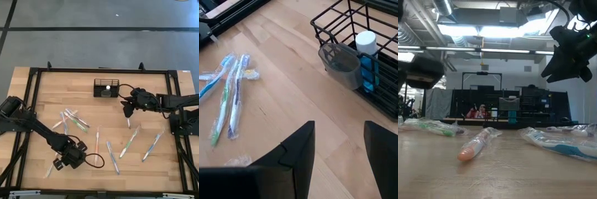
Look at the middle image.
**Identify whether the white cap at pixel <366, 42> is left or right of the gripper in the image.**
Right.

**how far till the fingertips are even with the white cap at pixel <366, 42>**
10.9 cm.

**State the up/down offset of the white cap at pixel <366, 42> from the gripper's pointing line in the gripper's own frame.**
Up by 4.4 cm.

